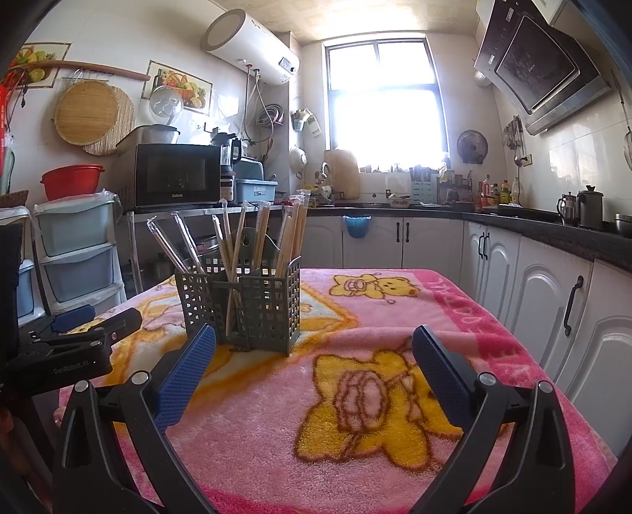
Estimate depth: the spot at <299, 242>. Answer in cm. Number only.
33.9

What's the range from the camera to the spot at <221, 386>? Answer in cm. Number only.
23.3

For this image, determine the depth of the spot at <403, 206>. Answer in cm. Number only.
174.6

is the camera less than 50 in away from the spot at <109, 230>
Yes.

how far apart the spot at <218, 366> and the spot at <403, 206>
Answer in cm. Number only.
177.0

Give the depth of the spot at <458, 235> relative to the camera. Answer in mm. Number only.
1339

